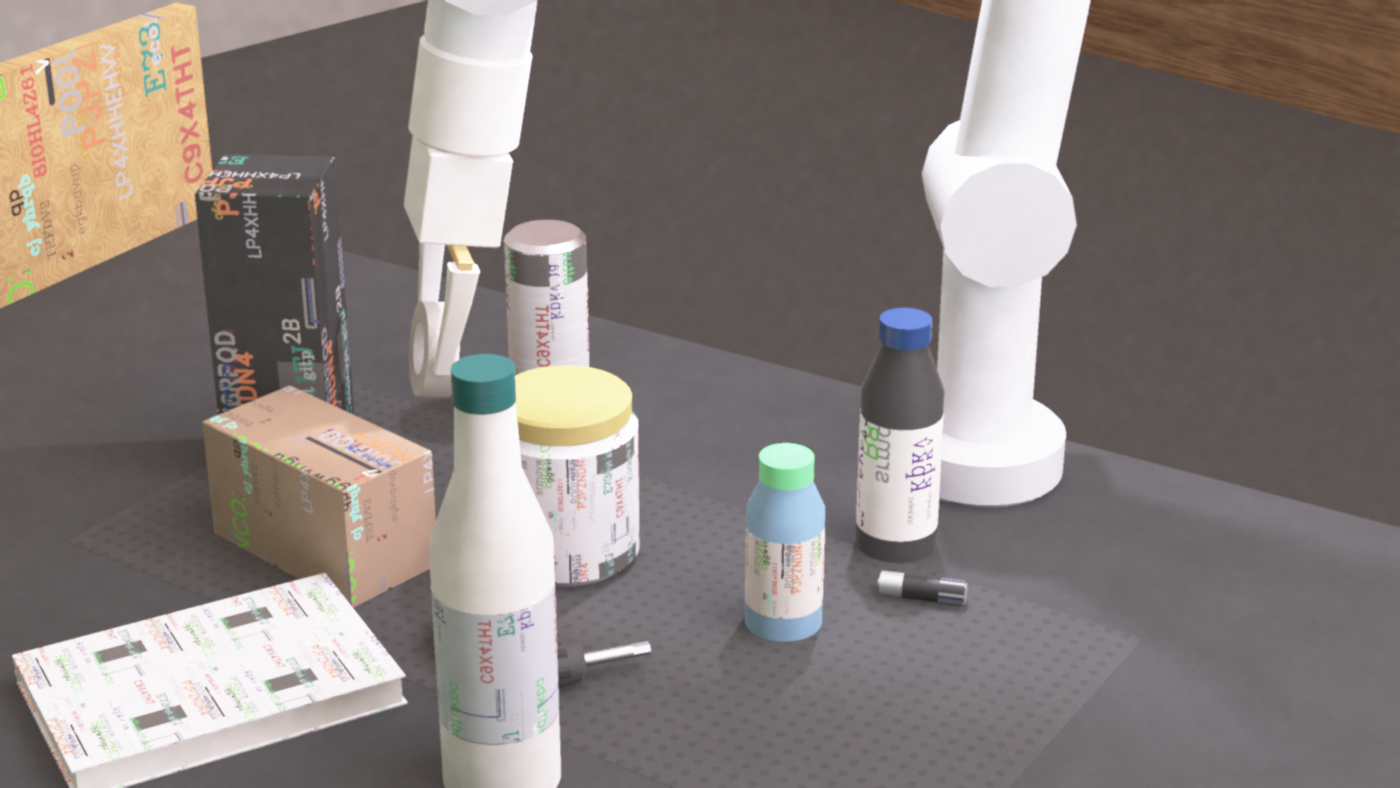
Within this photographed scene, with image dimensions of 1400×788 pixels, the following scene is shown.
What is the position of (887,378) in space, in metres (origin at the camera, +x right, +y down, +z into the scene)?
(0.108, -0.009, 1.284)

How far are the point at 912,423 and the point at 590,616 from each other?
0.216 m

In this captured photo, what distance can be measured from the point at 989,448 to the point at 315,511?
0.417 meters

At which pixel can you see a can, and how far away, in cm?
[546,295], 143.2 cm

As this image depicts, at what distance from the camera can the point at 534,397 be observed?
4.216 feet

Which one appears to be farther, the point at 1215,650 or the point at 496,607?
the point at 1215,650

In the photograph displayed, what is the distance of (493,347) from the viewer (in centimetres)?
160.0

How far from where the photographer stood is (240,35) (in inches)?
178.94

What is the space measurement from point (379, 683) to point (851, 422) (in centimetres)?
43.6

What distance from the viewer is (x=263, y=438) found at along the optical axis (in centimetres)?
130.4

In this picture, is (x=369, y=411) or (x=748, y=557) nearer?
(x=748, y=557)

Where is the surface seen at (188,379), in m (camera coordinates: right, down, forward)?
(-0.357, -0.010, 1.553)

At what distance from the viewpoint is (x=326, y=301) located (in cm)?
137.5

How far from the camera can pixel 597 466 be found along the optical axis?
1.268 metres

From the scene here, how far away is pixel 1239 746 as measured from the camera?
116.1 cm

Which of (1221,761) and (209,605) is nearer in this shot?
(1221,761)

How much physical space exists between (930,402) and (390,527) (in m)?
0.320

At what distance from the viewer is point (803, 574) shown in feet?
4.049
